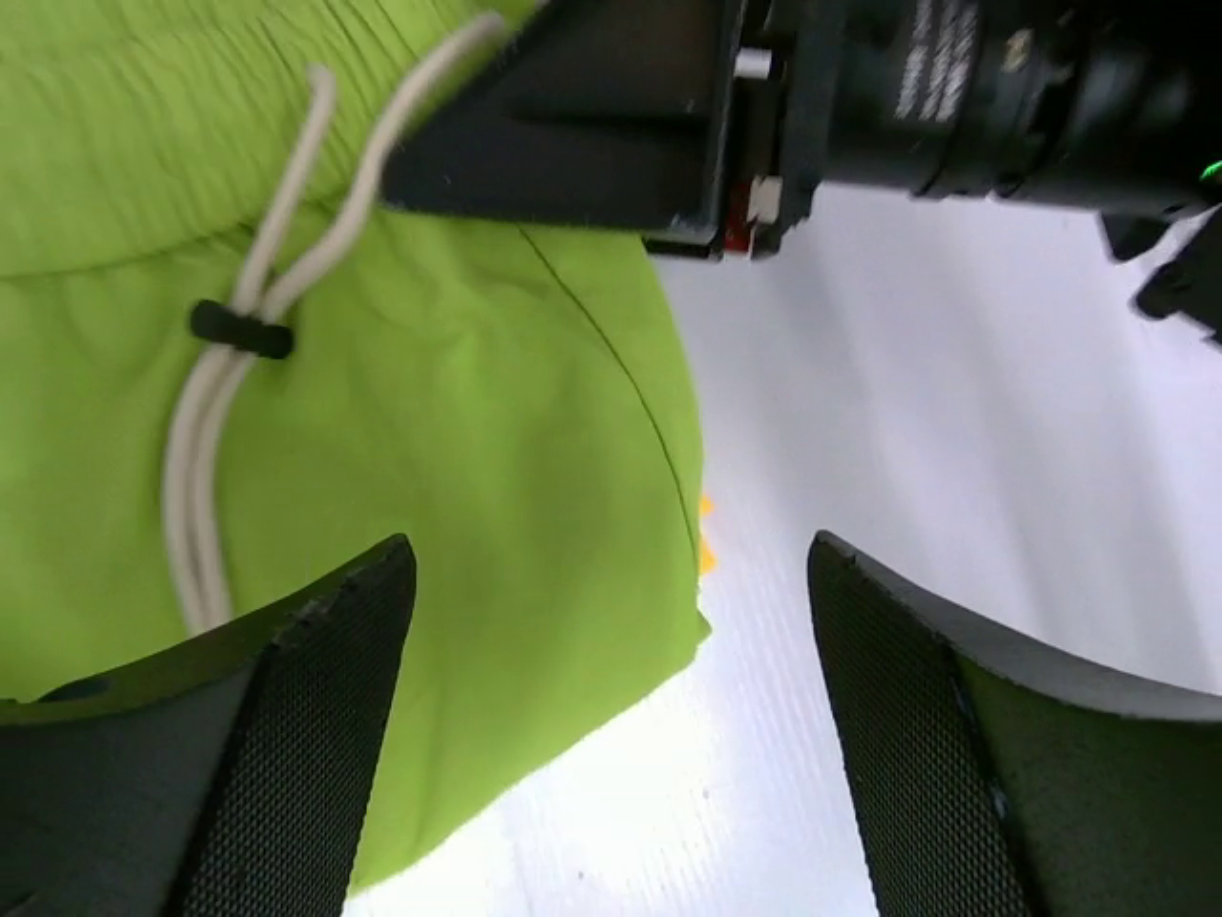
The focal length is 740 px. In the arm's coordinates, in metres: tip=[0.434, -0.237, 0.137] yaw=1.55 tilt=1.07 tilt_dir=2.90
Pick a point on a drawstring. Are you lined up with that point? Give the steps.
Drawstring: at (188, 476)
Spot straight below the gripper: (487, 572)
Offset right in the image ≈ -0.087 m
Offset up in the image ≈ 0.024 m
Image right, in the arm's axes = (cos(yaw), sin(yaw)) = (cos(1.55), sin(1.55)) = (0.021, 1.000)
Image up, in the arm's axes = (-sin(yaw), cos(yaw)) = (-1.000, 0.021)
Move = offset right × image right + offset up × image up = -0.087 × (0.021, 1.000) + 0.024 × (-1.000, 0.021) = (-0.026, -0.086) m
Target = tip + move = (0.434, -0.237) + (-0.026, -0.086) = (0.408, -0.323) m
Length of the move = √((-0.026)² + (-0.086)²) = 0.090 m
Lined up (within 0.02 m)? 0.090 ≥ 0.02, so no
